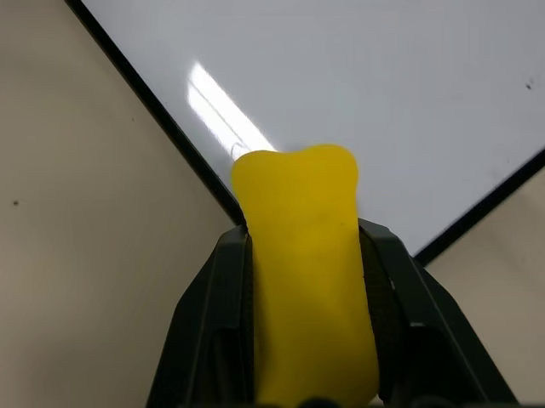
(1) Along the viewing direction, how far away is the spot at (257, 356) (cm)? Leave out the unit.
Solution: 7.6
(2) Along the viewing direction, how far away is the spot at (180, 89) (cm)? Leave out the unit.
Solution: 12.2
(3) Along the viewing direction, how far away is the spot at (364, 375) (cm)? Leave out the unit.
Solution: 7.0
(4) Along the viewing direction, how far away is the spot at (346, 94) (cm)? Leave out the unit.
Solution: 12.1
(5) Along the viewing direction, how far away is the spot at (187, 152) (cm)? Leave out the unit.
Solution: 11.9
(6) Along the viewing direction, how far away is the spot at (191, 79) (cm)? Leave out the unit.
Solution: 12.3
